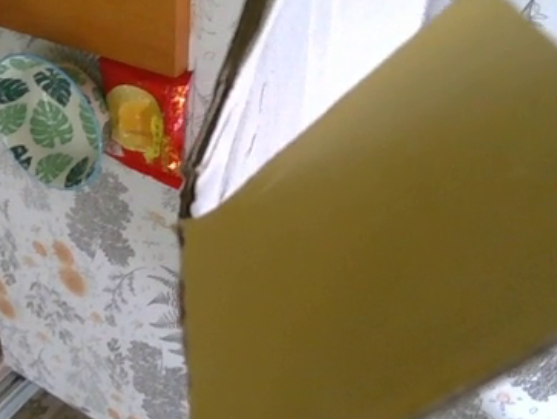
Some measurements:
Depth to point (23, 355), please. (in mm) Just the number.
839
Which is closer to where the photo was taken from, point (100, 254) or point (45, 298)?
point (100, 254)
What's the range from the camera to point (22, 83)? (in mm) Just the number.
503
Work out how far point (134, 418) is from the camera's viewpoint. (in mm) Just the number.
784
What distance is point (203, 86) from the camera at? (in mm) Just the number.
463
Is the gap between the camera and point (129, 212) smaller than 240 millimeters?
No.
